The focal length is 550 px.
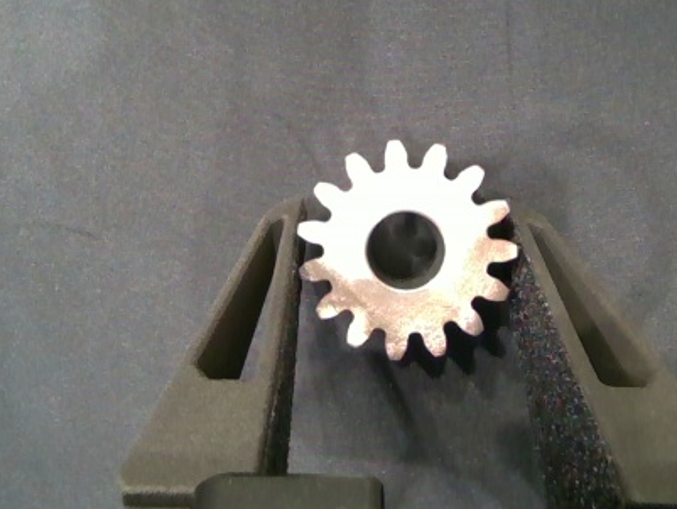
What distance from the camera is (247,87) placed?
13.2cm

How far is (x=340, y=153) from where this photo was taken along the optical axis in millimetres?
130

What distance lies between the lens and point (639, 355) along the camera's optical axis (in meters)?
0.080

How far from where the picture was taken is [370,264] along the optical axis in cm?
11.6

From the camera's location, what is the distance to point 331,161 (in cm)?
13.1

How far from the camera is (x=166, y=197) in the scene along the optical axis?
0.137 m

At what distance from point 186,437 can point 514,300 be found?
7.5 cm

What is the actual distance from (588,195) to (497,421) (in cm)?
5.8

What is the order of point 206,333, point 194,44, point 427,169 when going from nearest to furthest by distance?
1. point 206,333
2. point 427,169
3. point 194,44

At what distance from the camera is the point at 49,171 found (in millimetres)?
140

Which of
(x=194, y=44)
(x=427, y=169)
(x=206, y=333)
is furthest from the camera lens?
(x=194, y=44)

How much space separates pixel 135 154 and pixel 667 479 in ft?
0.414

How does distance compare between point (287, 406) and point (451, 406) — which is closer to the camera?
point (287, 406)

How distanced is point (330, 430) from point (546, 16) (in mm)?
111

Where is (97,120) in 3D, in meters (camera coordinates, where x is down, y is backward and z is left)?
(-0.034, -0.137, 0.060)

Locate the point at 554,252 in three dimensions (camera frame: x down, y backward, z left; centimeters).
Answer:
(0.0, -10.2, -4.1)

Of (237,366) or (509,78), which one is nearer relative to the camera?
(237,366)

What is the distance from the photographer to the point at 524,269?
10.5 cm

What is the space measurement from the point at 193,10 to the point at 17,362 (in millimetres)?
100

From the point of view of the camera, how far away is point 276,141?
132 mm

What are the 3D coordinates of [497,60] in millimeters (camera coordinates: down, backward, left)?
(-45, -125, -37)

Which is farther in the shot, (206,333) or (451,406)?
(451,406)
